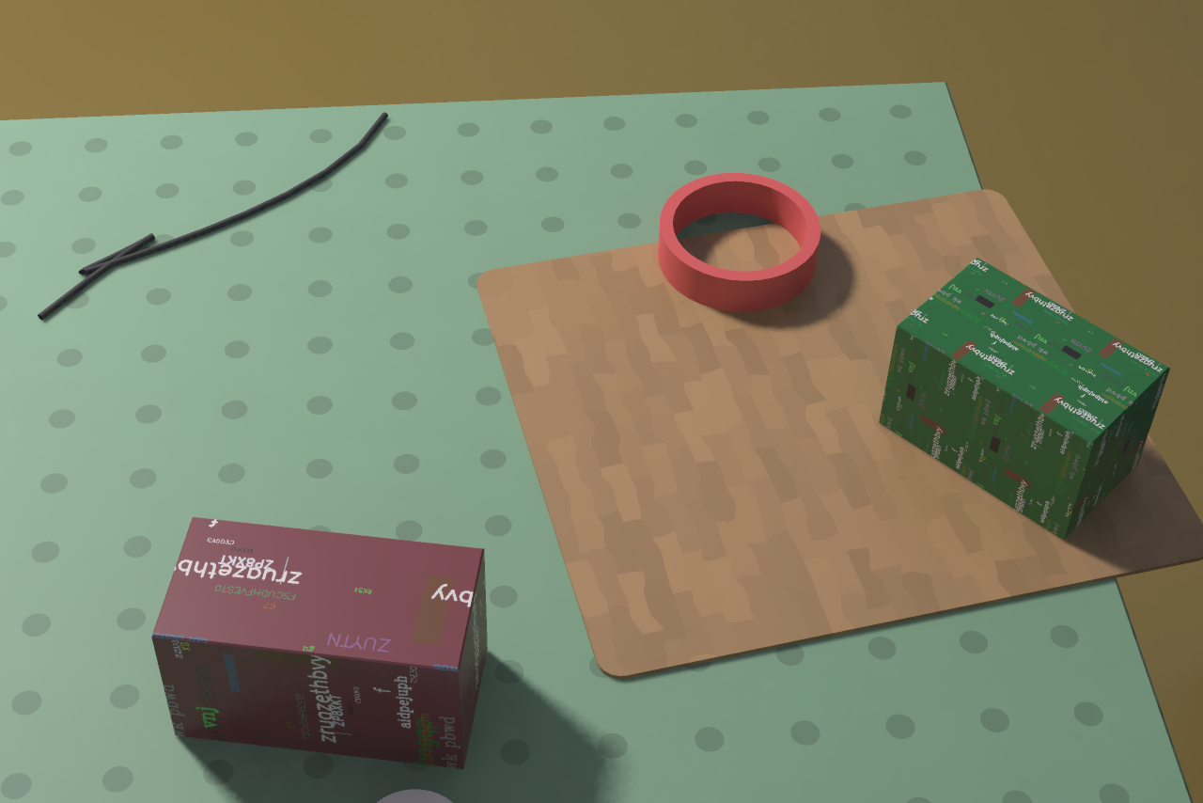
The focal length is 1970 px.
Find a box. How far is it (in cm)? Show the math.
Position in the image: (1021, 396)
Edges: (904, 319), (1136, 466)
Apparent size = sqrt((1136 - 904)^2 + (466 - 319)^2) = 275 px
True size ≈ 14.4 cm
Depth = focal length * true size / apparent size = 1970 * 14.4 / 275 = 103.2 cm
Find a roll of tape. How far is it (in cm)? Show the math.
Position in the image: (738, 283)
Edges: (658, 242), (819, 242)
Apparent size = 819 - 658 = 161 px
True size ≈ 9.0 cm
Depth = focal length * true size / apparent size = 1970 * 9.0 / 161 = 110.1 cm
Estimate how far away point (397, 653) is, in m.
0.846
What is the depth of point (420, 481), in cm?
101.4
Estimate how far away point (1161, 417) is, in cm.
199.7
